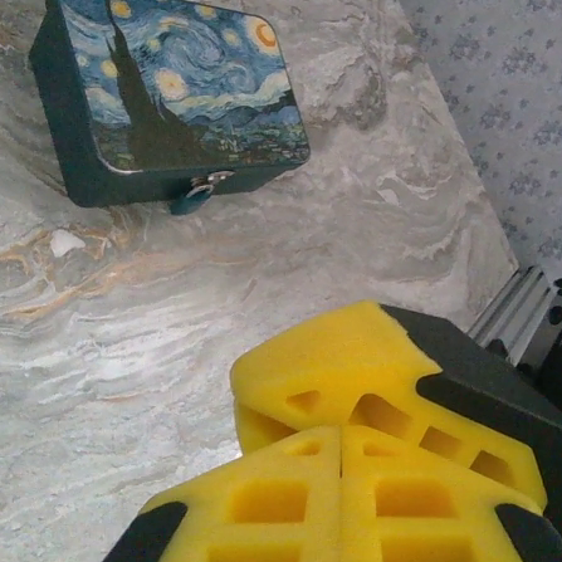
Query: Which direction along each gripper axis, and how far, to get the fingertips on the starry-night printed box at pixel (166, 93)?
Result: left 4.6 in, up 1.4 in, forward 10.9 in
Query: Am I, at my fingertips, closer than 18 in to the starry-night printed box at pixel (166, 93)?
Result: yes
